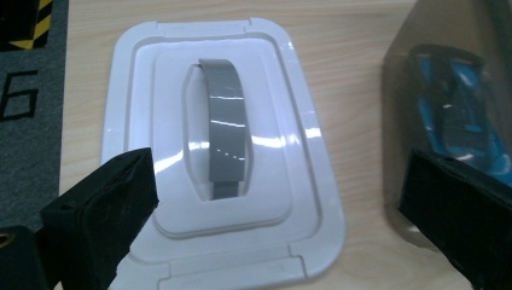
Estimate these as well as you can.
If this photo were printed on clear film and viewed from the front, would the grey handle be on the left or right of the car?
left
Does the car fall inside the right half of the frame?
yes
